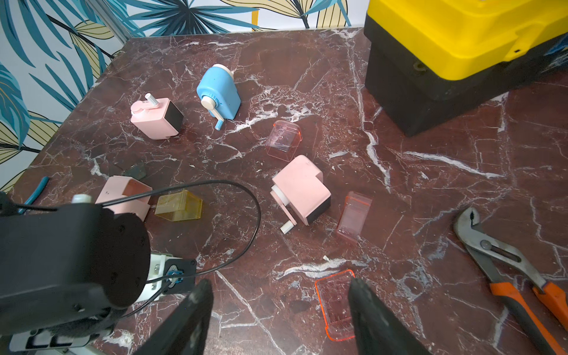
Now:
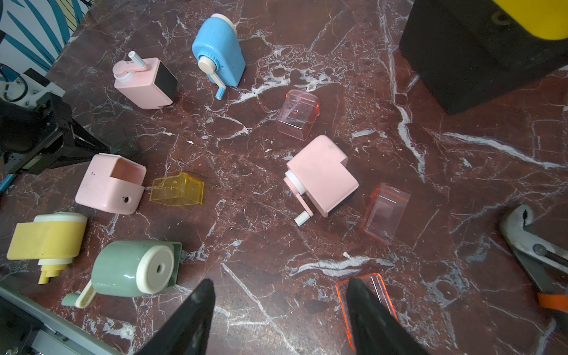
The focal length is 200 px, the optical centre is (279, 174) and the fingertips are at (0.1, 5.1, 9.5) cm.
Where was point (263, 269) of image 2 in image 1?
[253, 274]
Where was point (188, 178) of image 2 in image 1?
[188, 195]
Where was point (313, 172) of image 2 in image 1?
[294, 185]
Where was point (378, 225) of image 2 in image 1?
[351, 230]
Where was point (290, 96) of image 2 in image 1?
[276, 126]
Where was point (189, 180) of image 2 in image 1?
[189, 197]
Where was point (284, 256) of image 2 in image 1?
[271, 261]
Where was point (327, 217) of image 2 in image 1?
[308, 225]
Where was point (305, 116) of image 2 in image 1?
[289, 141]
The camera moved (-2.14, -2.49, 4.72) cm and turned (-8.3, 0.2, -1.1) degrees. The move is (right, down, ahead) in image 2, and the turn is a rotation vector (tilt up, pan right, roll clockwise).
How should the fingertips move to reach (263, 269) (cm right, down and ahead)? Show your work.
Same point in image 1: (253, 274)
Lens distortion: small
With the camera's turn undone = (253, 274) rotated by (8.3, -0.2, 1.1) degrees = (252, 240)
Parallax in y = 240 − 269 = -29 px
Pixels from centre = 240 − 174 = 66 px
Depth = (focal length × move down − pixels from centre × move ahead) ÷ parallax = (200 × (-2.49) − 66 × 4.72) ÷ (-29) = (-498 − 311.52) ÷ (-29) = -809.52 ÷ (-29) = 27.9 cm
Right of the camera ≈ -2.2 cm
Down from the camera ≈ 12.3 cm
Offset = (right, down, depth) − fingertips = (-2.2, 12.3, 27.9) − (0.1, 5.1, 9.5) = (-2.3, 7.2, 18.4) cm
Would closing now pinch that exact spot? no
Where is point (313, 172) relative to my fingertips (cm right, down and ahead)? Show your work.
Same point in image 1: (294, 185)
Lens distortion: small
With the camera's turn undone = (294, 185) rotated by (8.3, -0.2, 1.1) degrees = (293, 156)
Parallax in x = 293 − 313 = -20 px
Pixels from centre = 293 − 279 = 14 px
Depth = (focal length × move right − pixels from centre × move ahead) ÷ parallax = (200 × (-2.14) − 14 × 4.72) ÷ (-20) = (-428 − 66.08) ÷ (-20) = -494.08 ÷ (-20) = 24.7 cm
Right of the camera = (x − centre x) × depth ÷ focal length = (313 − 279) × 24.7 ÷ 200 = 4.2 cm
Down from the camera = (y − centre y) × depth ÷ focal length = (172 − 174) × 24.7 ÷ 200 = -0.2 cm
Offset = (right, down, depth) − fingertips = (4.2, -0.2, 24.7) − (0.1, 5.1, 9.5) = (4.1, -5.3, 15.2) cm
Would closing now pinch that exact spot? no
